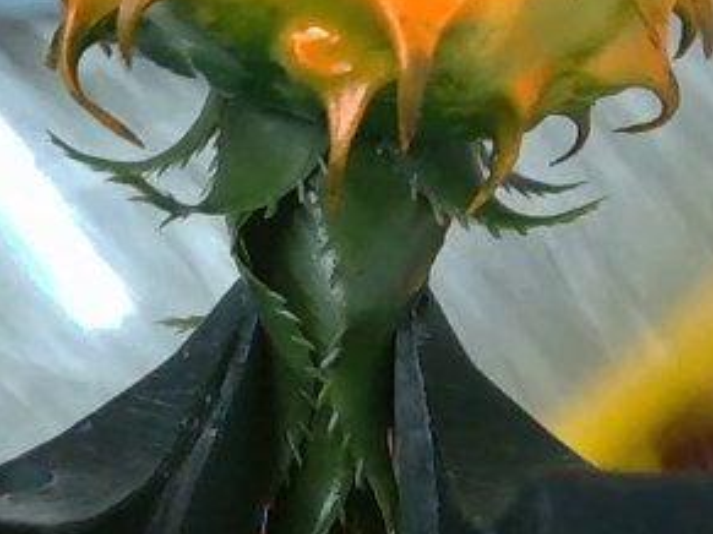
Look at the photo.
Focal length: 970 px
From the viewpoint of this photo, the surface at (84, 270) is 0.409 m away.
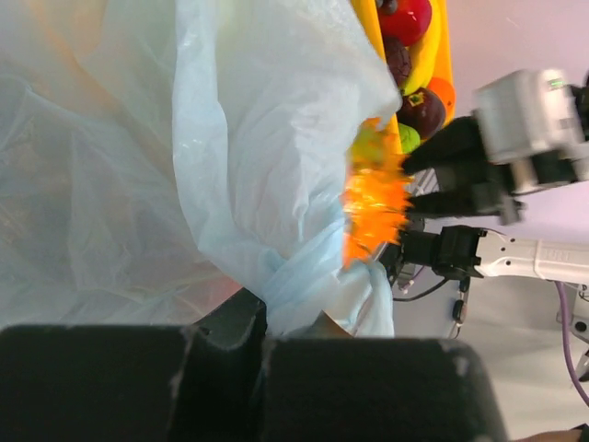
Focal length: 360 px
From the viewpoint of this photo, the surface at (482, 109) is 0.190 m away.
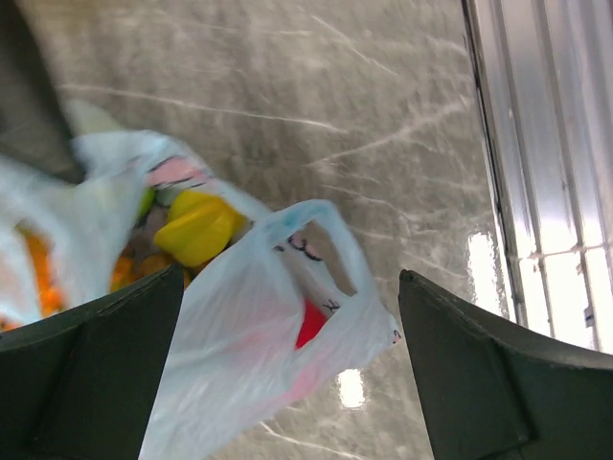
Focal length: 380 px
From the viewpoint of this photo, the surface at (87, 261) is 0.181 m away.
